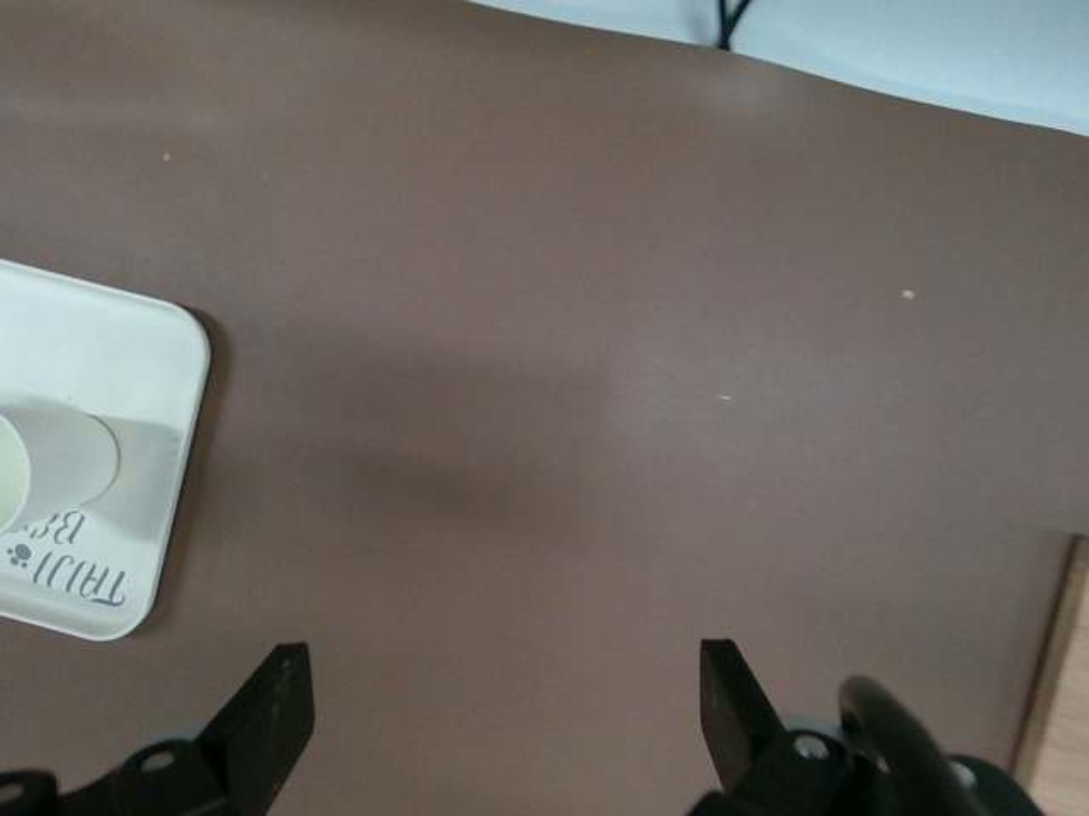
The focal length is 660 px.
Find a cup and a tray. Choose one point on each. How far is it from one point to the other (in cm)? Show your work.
Cup: pixel (58, 454), depth ~ 36.1 cm
Tray: pixel (96, 349), depth ~ 41.7 cm
Offset across the image ~ 6.6 cm
Depth offset = 41.7 - 36.1 = 5.6 cm
Distance = sqrt(offset across the image**2 + depth offset**2) = sqrt(6.6**2 + 5.6**2) = 8.7 cm
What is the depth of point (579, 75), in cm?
40.1
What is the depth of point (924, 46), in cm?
39.3
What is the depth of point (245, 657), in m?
0.42
